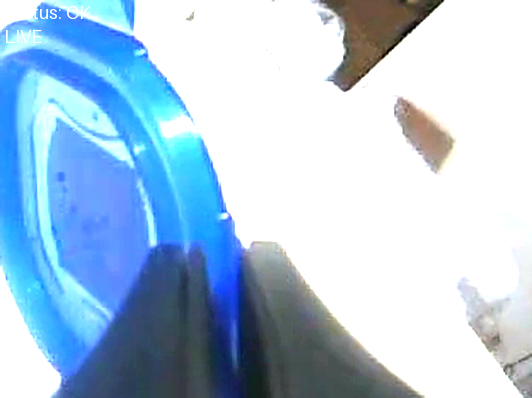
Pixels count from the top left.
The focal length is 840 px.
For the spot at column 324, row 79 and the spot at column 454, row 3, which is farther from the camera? the spot at column 454, row 3
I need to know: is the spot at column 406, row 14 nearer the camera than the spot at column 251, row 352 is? no
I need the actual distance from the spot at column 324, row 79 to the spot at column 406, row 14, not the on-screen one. around 921mm
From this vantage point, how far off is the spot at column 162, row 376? around 81mm
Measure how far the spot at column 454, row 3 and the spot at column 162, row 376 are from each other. around 2547mm
